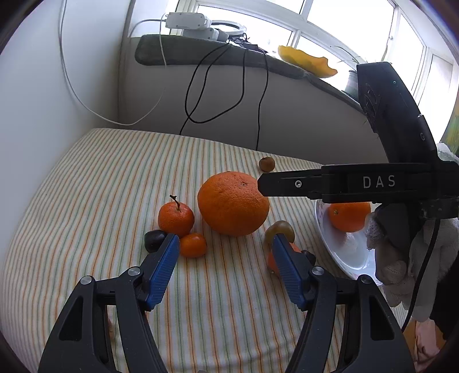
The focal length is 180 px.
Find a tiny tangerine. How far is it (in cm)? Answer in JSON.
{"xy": [192, 244], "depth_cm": 15.4}
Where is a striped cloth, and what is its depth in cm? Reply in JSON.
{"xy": [94, 184], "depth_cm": 18.3}
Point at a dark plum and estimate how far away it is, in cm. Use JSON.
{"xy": [154, 239], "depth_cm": 14.5}
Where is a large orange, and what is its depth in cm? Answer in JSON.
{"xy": [233, 202], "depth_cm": 15.6}
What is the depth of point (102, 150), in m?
0.231
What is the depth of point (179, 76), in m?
0.335
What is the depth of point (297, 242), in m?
0.203
